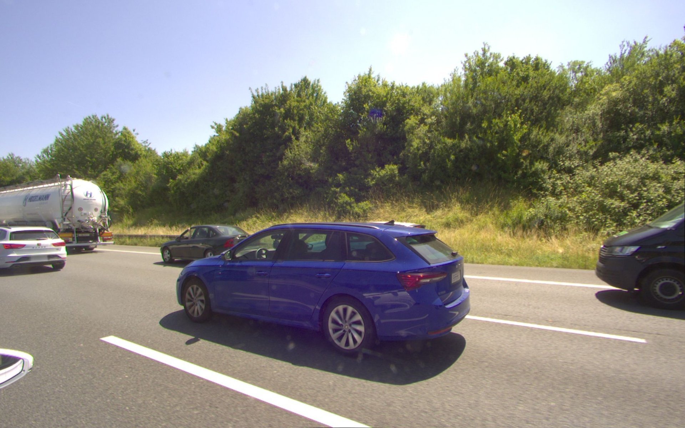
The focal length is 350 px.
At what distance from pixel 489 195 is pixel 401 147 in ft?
26.6

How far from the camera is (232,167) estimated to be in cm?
2894

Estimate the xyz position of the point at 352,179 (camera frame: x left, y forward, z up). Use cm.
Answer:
(-67, 2387, 271)

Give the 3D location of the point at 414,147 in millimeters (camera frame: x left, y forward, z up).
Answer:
(-4562, 22527, 4517)

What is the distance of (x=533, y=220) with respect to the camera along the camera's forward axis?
49.7ft

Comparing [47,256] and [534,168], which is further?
[534,168]

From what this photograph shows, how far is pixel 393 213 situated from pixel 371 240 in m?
17.0

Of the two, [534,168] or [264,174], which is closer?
[534,168]

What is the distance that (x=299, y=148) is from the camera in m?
26.2

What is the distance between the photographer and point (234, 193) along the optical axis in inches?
1170

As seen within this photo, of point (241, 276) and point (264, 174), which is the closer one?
point (241, 276)

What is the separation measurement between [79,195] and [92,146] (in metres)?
35.0

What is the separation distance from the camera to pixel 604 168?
15307 mm

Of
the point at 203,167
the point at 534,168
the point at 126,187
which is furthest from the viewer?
the point at 126,187

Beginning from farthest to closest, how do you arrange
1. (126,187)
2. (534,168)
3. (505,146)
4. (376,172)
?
(126,187)
(376,172)
(505,146)
(534,168)

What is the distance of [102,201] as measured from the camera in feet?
61.5

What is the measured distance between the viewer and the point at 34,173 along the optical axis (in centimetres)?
5922

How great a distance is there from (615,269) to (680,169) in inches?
489

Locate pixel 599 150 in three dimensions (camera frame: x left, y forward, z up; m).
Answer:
(-13.11, 17.92, 3.44)

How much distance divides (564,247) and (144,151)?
52077mm

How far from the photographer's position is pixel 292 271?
169 inches

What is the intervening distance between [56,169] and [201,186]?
3187 cm

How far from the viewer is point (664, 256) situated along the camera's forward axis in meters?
5.72
